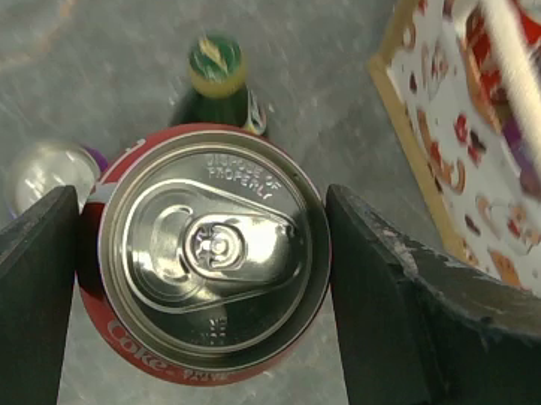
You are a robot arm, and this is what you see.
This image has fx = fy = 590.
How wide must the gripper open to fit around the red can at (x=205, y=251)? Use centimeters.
I'd estimate 5.8 cm.
